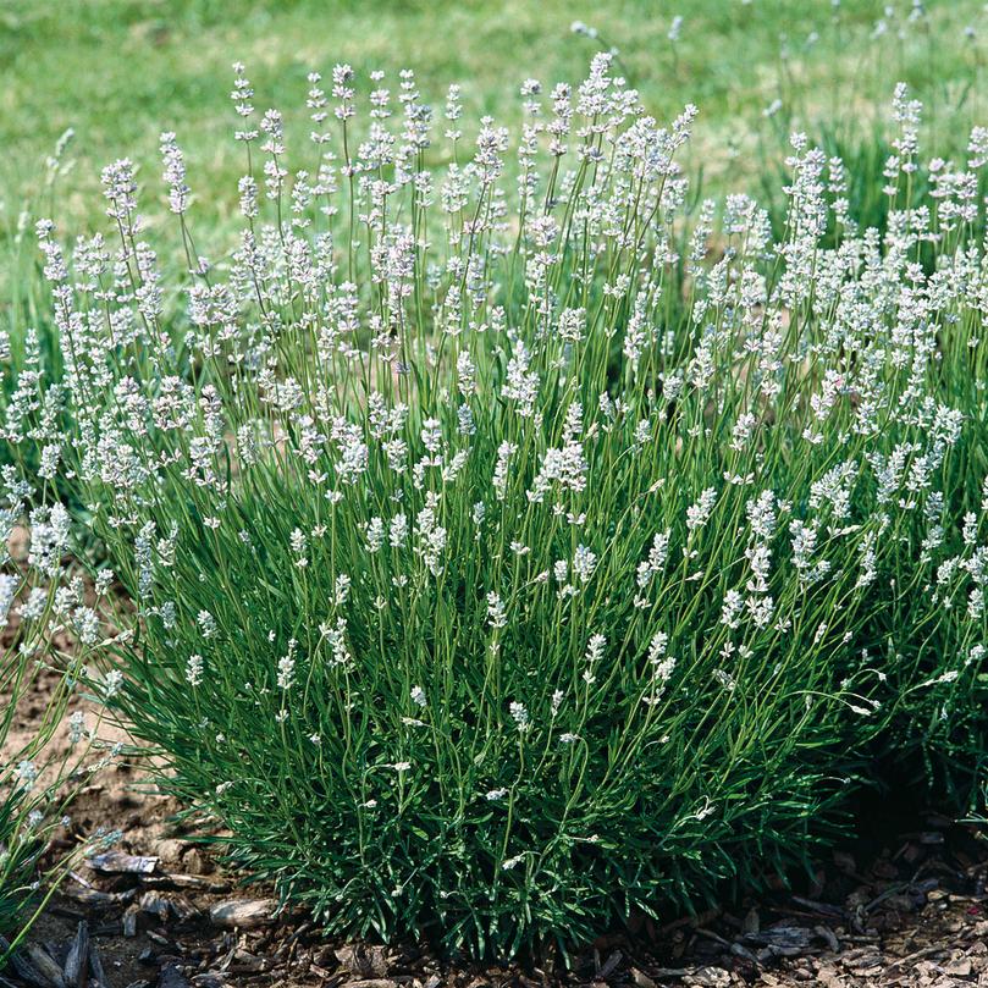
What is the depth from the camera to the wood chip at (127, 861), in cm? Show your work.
Edge pixels: (86, 861), (158, 864)
Real span across the view ~ 18.3 cm
Span in the image = sqrt((158 - 86)**2 + (864 - 861)**2) = 72 px
Focal length ~ 1310 px
Distance = focal length * real span / span in the image = 1310 * 18.3 / 72 = 333.0 cm
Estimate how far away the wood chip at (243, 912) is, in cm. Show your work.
Edge pixels: (209, 913), (275, 913)
Real span across the view ~ 16.1 cm
Span in the image = 275 - 209 = 66 px
Distance = focal length * real span / span in the image = 1310 * 16.1 / 66 = 319.6 cm
